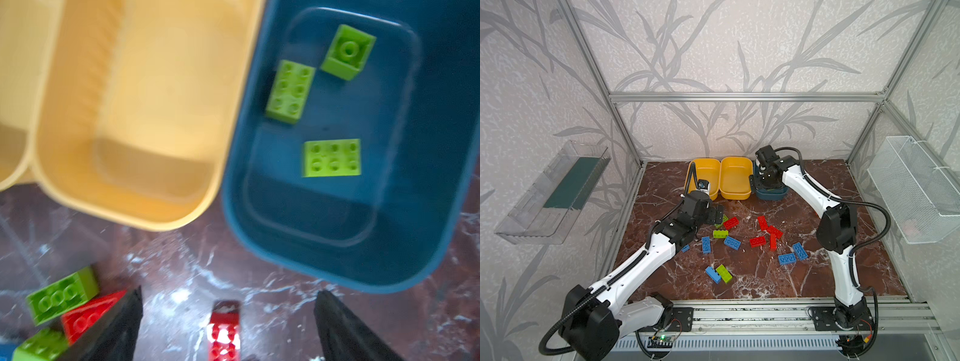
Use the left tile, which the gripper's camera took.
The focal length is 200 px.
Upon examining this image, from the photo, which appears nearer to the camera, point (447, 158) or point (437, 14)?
point (447, 158)

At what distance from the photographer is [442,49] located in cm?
19.4

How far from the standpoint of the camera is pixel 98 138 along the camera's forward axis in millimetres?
217

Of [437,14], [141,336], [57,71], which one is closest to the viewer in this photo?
[57,71]

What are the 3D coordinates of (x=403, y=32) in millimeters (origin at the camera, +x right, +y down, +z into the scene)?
(157, -134, 213)

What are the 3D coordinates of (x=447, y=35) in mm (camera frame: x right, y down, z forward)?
(176, -116, 191)

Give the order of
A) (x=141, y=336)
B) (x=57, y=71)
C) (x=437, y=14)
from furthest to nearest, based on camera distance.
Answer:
(x=141, y=336)
(x=437, y=14)
(x=57, y=71)

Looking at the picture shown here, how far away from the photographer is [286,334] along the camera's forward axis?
0.730ft

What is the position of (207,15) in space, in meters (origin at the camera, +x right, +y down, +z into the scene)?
(-0.036, -0.165, 0.219)

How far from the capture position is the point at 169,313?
22.6cm

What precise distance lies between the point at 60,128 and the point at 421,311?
38.8 centimetres

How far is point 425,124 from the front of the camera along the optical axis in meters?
0.194

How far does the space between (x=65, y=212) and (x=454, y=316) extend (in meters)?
0.430

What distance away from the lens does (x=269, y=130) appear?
0.218 meters

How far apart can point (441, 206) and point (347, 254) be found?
78 millimetres

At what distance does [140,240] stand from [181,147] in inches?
4.35

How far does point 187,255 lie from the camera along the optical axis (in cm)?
22.5

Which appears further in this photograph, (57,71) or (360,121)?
(360,121)

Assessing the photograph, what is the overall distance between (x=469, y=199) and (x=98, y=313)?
39.4 centimetres

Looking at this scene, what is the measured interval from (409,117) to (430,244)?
0.374 feet

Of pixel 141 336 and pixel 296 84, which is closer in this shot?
pixel 296 84

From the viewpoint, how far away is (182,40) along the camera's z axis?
0.720 ft

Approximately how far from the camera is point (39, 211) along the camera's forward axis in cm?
23.0
